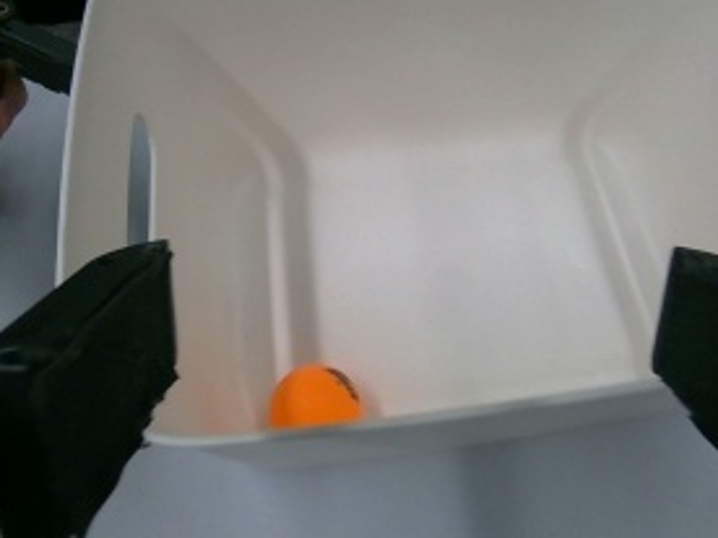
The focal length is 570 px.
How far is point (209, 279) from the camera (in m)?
0.267
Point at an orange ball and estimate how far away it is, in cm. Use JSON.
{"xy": [316, 398], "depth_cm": 24.3}
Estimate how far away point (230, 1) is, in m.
0.233
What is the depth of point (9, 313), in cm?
29.0
